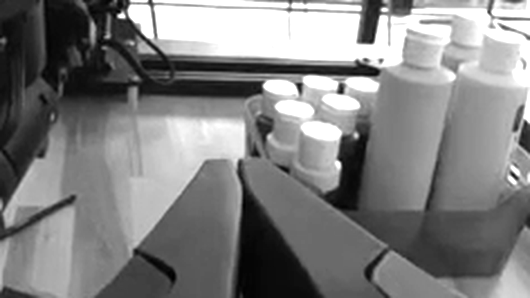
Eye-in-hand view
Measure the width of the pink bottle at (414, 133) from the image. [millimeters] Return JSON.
{"result_mm": 47}
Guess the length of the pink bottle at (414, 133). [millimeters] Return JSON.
{"result_mm": 129}
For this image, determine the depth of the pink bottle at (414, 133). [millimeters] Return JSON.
{"result_mm": 494}
